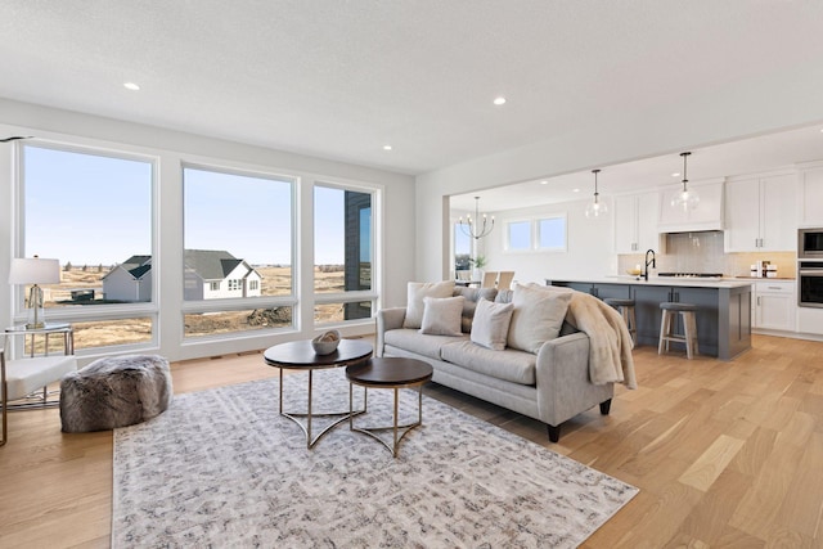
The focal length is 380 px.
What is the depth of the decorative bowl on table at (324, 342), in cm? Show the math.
Endpoints: (311, 342), (340, 342)
Actual span ≈ 20.4 cm
Span in pixels = 340 − 311 = 29 px
Distance from the camera = focal length × actual span ÷ span in pixels = 380 × 20.4 ÷ 29 = 267.3 cm
